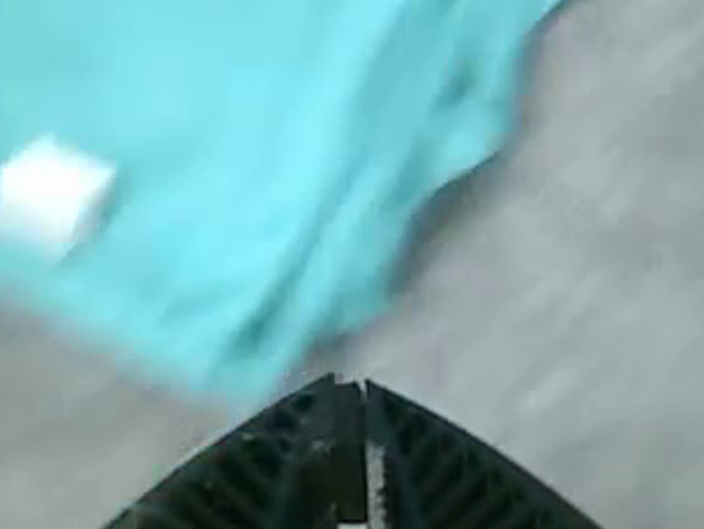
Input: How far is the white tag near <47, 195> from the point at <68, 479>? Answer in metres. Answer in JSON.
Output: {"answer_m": 0.064}
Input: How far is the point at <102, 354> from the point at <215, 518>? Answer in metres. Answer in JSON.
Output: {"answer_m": 0.131}
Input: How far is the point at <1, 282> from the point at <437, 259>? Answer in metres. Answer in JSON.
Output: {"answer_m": 0.092}
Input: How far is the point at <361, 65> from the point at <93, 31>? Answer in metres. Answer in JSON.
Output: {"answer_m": 0.053}
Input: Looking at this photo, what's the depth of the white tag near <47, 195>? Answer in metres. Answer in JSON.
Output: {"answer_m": 0.221}
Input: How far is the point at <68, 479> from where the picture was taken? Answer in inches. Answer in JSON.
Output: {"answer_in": 9.4}
